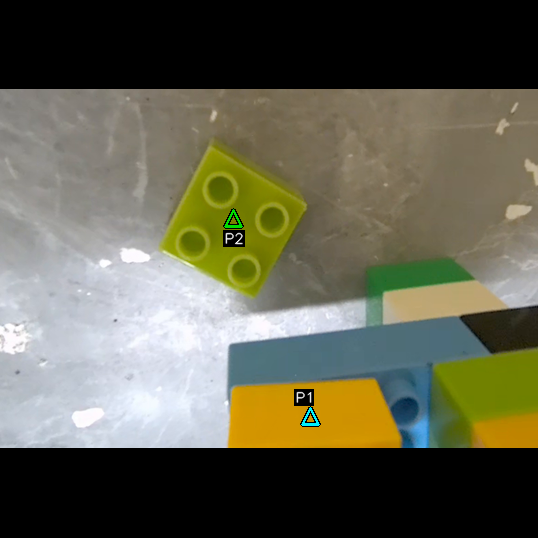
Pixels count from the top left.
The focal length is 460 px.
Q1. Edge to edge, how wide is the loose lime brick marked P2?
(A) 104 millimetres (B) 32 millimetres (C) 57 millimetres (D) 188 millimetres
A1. (B) 32 millimetres

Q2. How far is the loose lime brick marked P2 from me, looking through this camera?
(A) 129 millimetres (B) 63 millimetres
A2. (A) 129 millimetres

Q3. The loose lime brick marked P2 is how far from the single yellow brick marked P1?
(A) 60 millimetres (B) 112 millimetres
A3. (A) 60 millimetres

